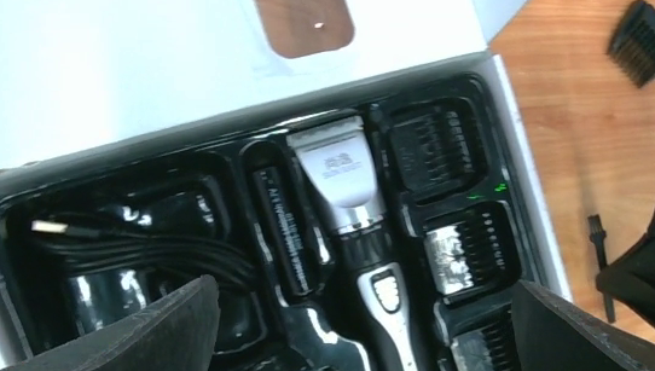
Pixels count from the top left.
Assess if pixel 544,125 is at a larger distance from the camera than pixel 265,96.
yes

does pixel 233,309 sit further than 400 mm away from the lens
no

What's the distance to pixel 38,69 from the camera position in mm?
228 mm

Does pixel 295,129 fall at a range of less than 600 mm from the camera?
yes

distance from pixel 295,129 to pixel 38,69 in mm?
113 mm

